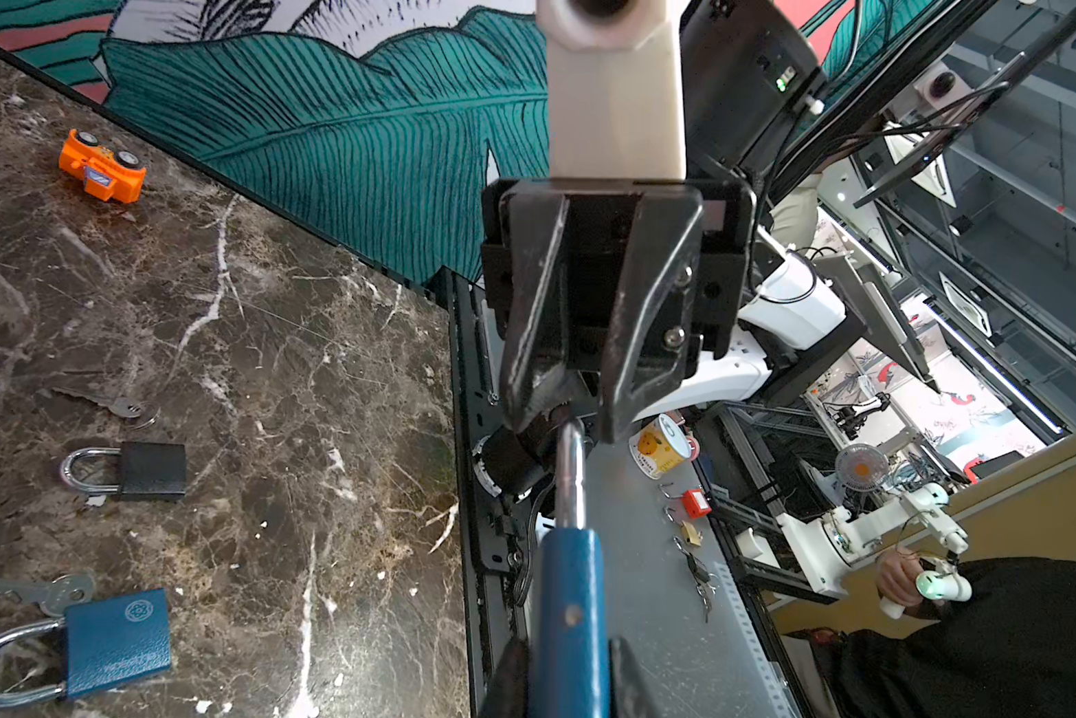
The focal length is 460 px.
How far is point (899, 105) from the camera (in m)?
0.60
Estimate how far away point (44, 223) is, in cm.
30.4
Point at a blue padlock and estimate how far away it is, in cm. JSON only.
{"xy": [565, 608], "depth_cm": 7.7}
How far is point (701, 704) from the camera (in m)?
0.49
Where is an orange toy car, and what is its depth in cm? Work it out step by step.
Pixel: (102, 164)
Edge pixels: (90, 195), (111, 149)
Apparent size = sqrt((111 - 90)**2 + (195 - 149)**2) = 51 px
True size ~ 3.5 cm
Depth = focal length * true size / apparent size = 460 * 3.5 / 51 = 31.6 cm
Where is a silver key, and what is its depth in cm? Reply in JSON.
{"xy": [28, 590], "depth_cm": 20.9}
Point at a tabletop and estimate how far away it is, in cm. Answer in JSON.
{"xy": [240, 357], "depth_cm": 35.0}
